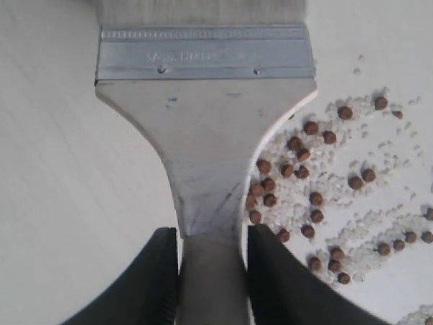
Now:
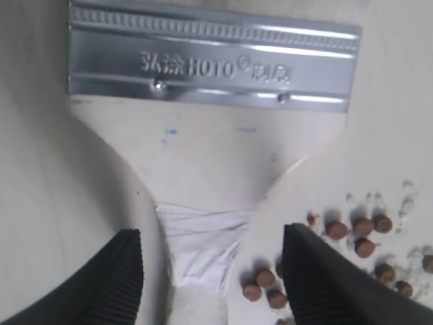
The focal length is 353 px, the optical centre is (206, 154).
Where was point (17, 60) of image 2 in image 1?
[9, 37]
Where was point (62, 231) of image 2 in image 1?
[72, 149]
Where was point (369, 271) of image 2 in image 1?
[299, 130]
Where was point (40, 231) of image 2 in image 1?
[58, 152]
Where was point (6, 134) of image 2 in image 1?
[16, 90]
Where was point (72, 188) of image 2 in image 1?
[70, 116]
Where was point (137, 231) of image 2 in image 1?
on the gripper
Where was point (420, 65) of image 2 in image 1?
out of view
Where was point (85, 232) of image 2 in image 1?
[88, 146]
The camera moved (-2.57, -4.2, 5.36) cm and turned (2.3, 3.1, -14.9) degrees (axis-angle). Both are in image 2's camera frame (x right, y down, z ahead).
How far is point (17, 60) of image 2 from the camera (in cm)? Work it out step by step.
Match in image 1: (9, 37)
Lens distortion: small
Without the rotation = (9, 37) rotated by (-2.3, -3.1, 14.9) degrees = (23, 0)
Parallax in y = 0 - 60 = -60 px
Pixels from centre = 0 - 154 = -154 px
Depth = (focal length · move down - pixels from centre · move ahead) / parallax = (353 · (-4.2) - (-154) · 5.36) / (-60) = (-1482.6 - (-825.44)) / (-60) = -657.16 / (-60) = 11.0 cm
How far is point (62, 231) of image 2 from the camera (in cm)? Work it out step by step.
Match in image 1: (72, 149)
Lens distortion: small
Without the rotation = (72, 149) rotated by (-2.3, -3.1, 14.9) degrees = (54, 126)
Parallax in y = 126 - 231 = -105 px
Pixels from centre = 126 - 154 = -28 px
Depth = (focal length · move down - pixels from centre · move ahead) / parallax = (353 · (-4.2) - (-28) · 5.36) / (-105) = (-1482.6 - (-150.08)) / (-105) = -1332.52 / (-105) = 12.7 cm
